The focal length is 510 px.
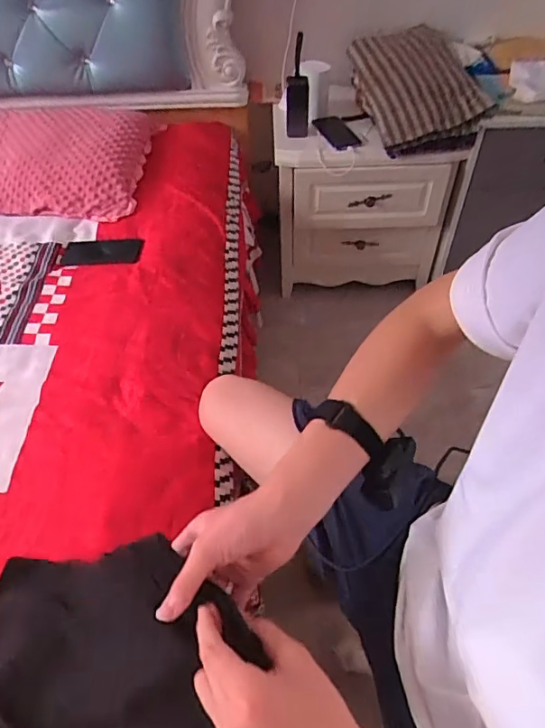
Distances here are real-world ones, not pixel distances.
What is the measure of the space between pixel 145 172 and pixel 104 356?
523 millimetres

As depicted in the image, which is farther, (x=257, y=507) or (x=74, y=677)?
(x=74, y=677)

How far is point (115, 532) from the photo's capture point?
68.6 centimetres

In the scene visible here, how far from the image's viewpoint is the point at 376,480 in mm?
461

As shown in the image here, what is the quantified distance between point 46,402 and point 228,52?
3.171 feet

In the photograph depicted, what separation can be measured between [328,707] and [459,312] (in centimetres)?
30.1

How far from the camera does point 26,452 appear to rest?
0.770 metres

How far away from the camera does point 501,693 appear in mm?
353

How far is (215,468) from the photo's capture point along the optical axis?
78.7 centimetres

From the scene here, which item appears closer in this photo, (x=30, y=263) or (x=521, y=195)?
(x=30, y=263)

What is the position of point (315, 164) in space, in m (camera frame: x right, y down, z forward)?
(0.103, -0.477, 1.227)

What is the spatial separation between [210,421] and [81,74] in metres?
1.024

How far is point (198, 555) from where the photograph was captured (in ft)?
1.385

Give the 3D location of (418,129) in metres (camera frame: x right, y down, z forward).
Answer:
(0.333, -0.536, 1.171)

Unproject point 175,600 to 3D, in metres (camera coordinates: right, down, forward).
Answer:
(-0.078, 0.191, 0.414)

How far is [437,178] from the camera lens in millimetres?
1263

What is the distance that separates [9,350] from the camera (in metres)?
0.927

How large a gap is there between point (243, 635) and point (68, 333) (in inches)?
28.16

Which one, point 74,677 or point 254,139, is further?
point 254,139

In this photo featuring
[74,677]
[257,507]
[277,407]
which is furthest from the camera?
[277,407]

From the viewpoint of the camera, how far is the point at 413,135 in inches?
46.41

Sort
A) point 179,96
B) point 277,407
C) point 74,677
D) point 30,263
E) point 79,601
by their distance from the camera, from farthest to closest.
point 179,96 → point 30,263 → point 277,407 → point 79,601 → point 74,677

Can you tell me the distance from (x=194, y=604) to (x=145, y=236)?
856mm
